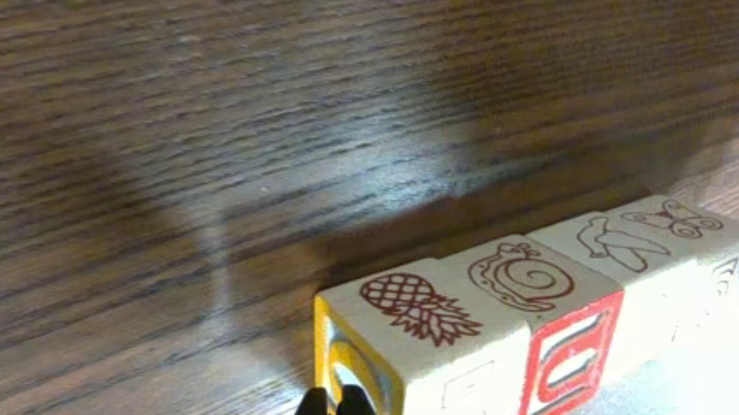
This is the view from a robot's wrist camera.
Q: Camera distance of point x=639, y=260?
A: Around 13.3 centimetres.
Q: Camera distance of point x=557, y=35?
A: Around 12.8 centimetres.
Q: Camera distance of point x=631, y=214?
A: Around 15.9 centimetres.
Q: Camera distance of point x=471, y=38?
A: Around 11.4 centimetres.
Q: Camera distance of point x=667, y=245?
A: Around 14.2 centimetres.
Q: Camera distance of point x=221, y=212?
A: Around 9.5 centimetres.
Q: What's the distance to point x=428, y=49 from the camera position?
A: Somewhere near 10.9 centimetres.
